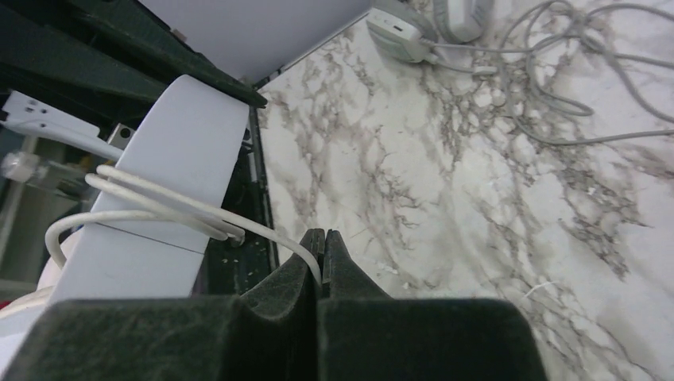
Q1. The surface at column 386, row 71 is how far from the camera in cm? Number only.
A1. 55.9

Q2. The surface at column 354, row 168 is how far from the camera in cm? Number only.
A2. 52.0

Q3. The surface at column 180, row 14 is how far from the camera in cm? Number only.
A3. 61.6

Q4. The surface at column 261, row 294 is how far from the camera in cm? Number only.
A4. 7.9

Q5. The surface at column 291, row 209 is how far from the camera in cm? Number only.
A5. 55.3

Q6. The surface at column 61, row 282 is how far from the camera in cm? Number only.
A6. 8.2

